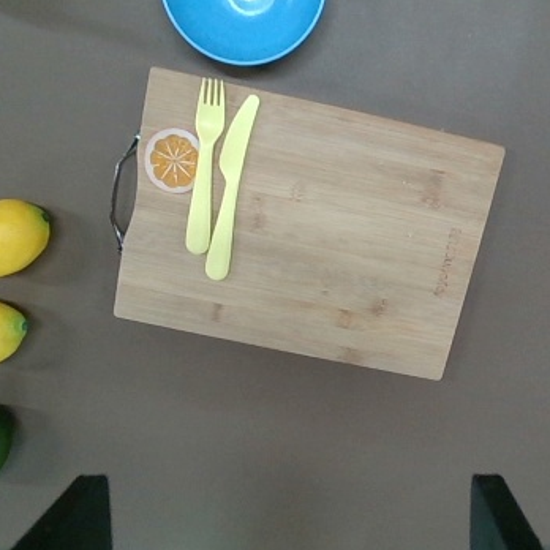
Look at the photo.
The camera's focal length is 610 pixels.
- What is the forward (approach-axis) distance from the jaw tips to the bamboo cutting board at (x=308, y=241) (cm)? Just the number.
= 41.8
